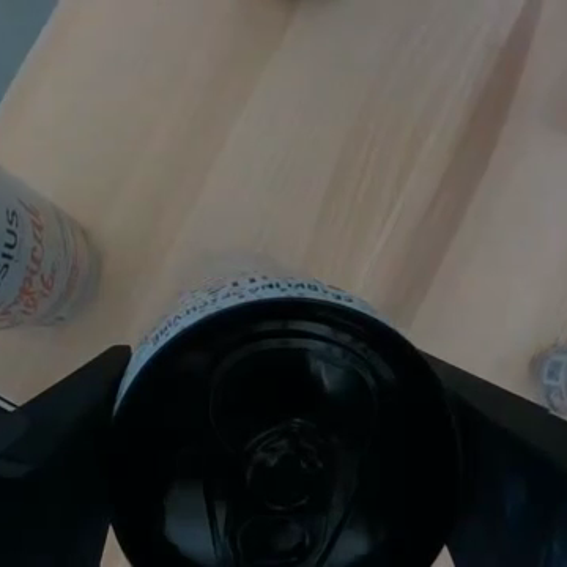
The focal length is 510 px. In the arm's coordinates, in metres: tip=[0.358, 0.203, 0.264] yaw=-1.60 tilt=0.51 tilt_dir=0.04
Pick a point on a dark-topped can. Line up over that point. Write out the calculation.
Dark-topped can: at (279, 424)
Spot straight below the gripper: (278, 377)
Offset right in the picture: about -0.002 m
Offset up in the picture: about -0.007 m
Picture right, in the arm's axes = (cos(yaw), sin(yaw)) = (cos(-1.60), sin(-1.60)) = (-0.029, -1.000)
Picture up, in the arm's axes = (-sin(yaw), cos(yaw)) = (1.000, -0.029)
Move = offset right * picture right + offset up * picture up = -0.002 * (-0.029, -1.000) + (-0.007) * (1.000, -0.029) = (-0.007, 0.002) m
New position = tip + move = (0.358, 0.203) + (-0.007, 0.002) = (0.351, 0.205) m
Length of the move = sqrt((-0.007)^2 + 0.002^2) = 0.007 m
Lined up already (within 0.02 m)? 0.007 < 0.02, so yes
